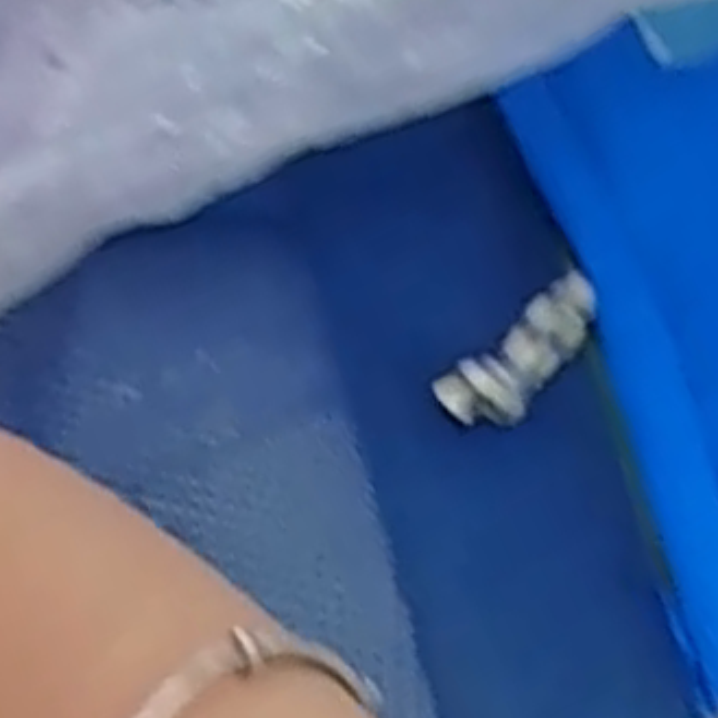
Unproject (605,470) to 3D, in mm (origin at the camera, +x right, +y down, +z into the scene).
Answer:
(58, 26, 347)

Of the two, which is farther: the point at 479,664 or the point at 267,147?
the point at 267,147

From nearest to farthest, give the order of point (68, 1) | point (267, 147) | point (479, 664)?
point (479, 664)
point (267, 147)
point (68, 1)

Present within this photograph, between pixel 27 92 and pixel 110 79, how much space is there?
3.0 cm

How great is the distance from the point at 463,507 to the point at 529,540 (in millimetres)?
17

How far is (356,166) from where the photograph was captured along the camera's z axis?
0.362 metres

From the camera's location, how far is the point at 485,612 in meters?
0.327

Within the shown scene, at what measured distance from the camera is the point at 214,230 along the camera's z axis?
35.7 centimetres

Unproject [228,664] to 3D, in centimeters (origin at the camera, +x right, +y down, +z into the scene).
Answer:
(-2.2, 5.2, 25.6)

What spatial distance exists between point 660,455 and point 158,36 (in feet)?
0.511

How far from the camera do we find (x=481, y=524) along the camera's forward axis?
33.8 cm

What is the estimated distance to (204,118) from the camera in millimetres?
345

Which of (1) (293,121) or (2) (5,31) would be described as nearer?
(1) (293,121)

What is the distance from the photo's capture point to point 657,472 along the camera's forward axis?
34.7 cm

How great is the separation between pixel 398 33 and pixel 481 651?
145 mm

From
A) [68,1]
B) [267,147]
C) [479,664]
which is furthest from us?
[68,1]

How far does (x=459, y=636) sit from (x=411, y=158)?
118 millimetres

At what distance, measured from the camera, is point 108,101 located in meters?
0.352

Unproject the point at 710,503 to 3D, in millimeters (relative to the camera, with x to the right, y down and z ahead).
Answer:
(82, 34, 342)

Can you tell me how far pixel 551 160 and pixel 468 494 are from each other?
0.311 feet

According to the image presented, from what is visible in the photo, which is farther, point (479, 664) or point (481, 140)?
point (481, 140)

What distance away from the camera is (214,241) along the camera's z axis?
357mm

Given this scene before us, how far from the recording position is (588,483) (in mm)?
344
